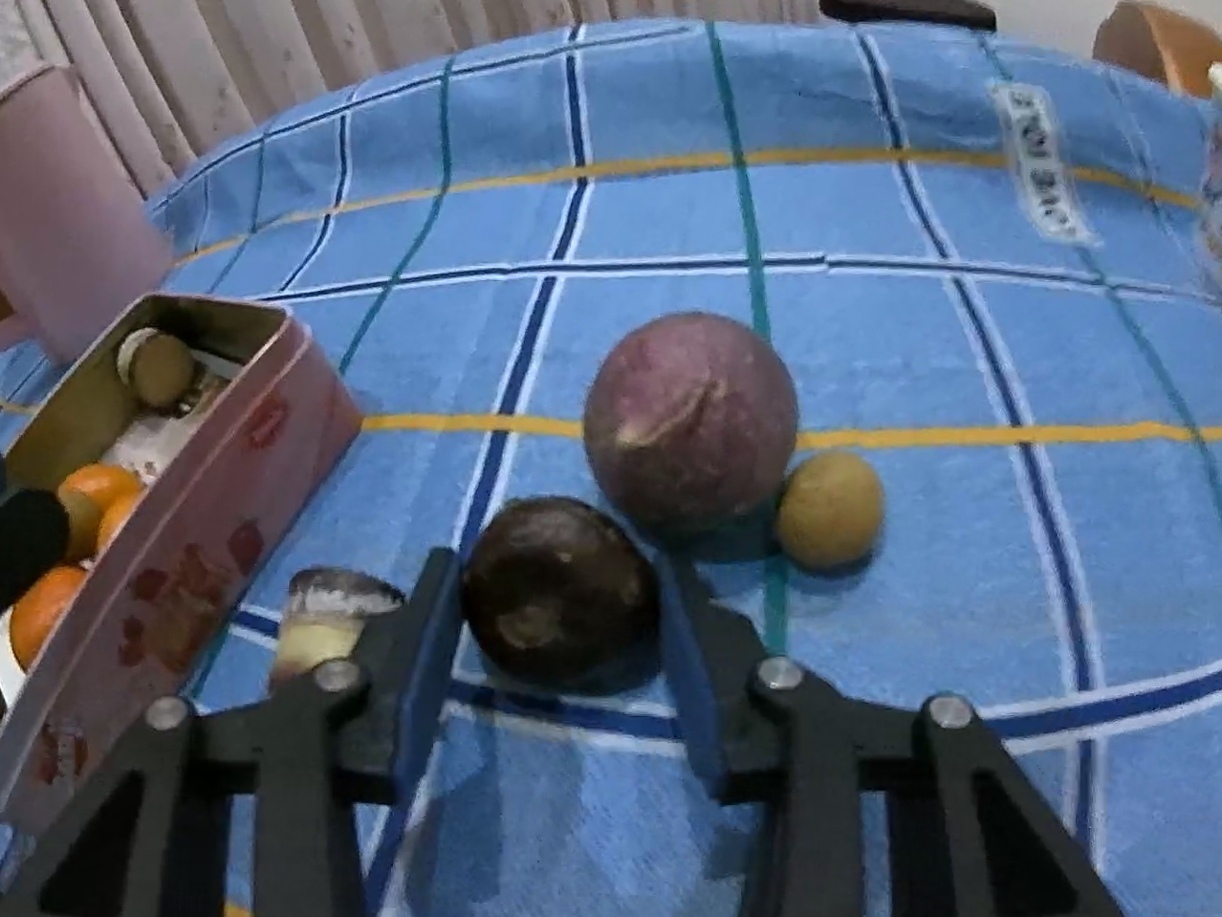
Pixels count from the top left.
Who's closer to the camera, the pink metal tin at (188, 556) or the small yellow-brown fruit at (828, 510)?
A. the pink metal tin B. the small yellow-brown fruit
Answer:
B. the small yellow-brown fruit
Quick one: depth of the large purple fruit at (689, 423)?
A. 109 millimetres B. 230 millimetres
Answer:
A. 109 millimetres
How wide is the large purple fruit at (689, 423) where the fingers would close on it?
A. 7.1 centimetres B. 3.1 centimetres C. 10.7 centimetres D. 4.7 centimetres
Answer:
D. 4.7 centimetres
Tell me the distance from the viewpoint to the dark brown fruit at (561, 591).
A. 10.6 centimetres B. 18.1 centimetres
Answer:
A. 10.6 centimetres
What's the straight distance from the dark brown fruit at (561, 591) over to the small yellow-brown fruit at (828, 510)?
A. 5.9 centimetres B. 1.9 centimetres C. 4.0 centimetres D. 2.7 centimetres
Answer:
A. 5.9 centimetres
